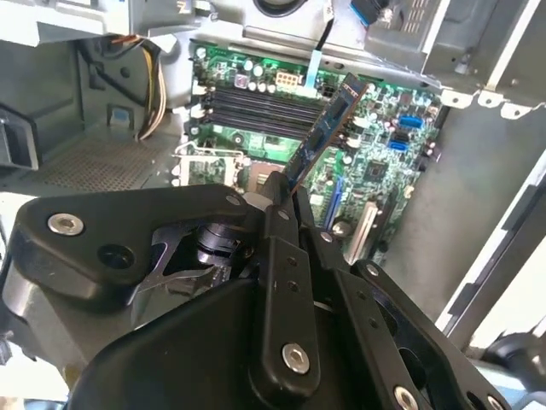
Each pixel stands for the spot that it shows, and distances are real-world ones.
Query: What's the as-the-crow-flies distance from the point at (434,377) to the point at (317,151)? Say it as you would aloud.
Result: Four inches.
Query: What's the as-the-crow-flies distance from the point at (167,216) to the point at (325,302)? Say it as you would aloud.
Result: Two inches.
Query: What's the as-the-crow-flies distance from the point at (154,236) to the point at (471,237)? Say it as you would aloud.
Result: Ten inches.
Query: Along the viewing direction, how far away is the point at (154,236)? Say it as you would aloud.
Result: Three inches.
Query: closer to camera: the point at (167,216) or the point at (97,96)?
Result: The point at (167,216).
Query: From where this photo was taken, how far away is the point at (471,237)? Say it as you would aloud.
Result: Eleven inches.
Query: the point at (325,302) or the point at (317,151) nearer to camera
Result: The point at (325,302).
